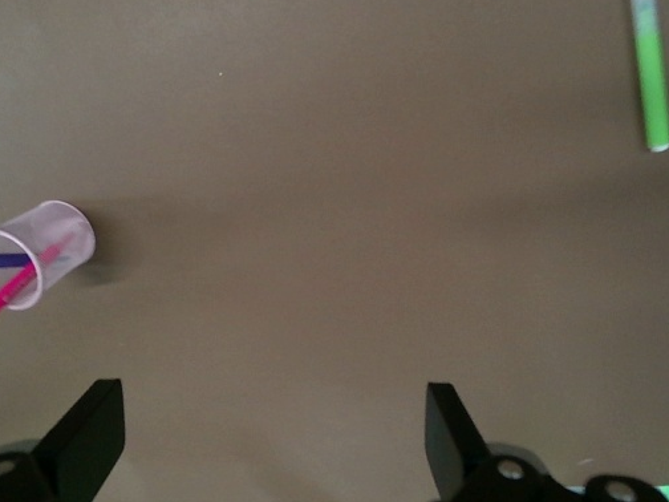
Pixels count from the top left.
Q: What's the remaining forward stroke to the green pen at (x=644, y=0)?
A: 0.257 m
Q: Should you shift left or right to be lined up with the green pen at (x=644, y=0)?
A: right
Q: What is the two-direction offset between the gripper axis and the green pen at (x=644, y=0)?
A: right by 0.271 m; up by 0.194 m
